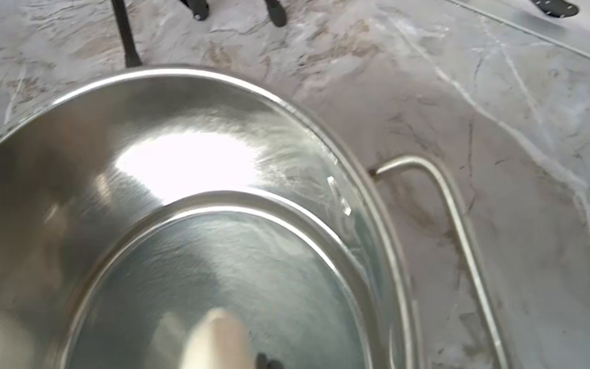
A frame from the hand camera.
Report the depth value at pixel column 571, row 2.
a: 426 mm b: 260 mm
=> a
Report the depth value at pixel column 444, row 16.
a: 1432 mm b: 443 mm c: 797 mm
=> b
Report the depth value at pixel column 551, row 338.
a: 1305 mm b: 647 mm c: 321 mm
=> c
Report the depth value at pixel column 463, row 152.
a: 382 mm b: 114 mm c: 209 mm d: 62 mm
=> a
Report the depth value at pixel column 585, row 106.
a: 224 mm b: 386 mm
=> b
